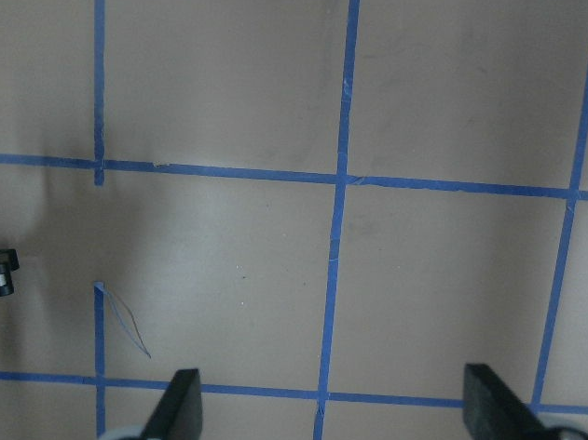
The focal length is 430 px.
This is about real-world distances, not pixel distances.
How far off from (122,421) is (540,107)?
0.560 meters

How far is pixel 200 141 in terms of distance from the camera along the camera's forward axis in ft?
1.427

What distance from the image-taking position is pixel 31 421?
19.34 inches

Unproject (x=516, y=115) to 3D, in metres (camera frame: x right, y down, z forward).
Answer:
(0.222, -0.104, 0.425)

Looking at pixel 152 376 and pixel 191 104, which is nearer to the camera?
pixel 191 104

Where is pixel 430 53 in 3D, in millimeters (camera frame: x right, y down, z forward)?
(133, -163, 417)

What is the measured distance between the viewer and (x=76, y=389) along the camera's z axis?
483 millimetres

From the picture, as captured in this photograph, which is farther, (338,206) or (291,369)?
(291,369)

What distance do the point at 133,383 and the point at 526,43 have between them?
542 mm

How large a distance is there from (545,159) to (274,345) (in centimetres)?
34.3

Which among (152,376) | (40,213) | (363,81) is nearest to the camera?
(363,81)

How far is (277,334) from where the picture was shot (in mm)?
469

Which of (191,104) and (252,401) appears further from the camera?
(252,401)

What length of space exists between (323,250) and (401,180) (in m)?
0.108

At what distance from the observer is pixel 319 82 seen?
0.423 m

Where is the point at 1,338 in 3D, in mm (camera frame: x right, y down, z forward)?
(-320, 130, 474)

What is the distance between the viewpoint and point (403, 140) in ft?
1.416

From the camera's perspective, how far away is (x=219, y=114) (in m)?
0.430

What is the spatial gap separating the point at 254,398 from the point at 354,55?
38.0 cm

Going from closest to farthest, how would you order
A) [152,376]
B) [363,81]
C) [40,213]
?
[363,81] < [40,213] < [152,376]

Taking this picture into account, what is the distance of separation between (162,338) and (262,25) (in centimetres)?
34.1

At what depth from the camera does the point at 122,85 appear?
426mm

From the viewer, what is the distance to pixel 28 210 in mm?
449
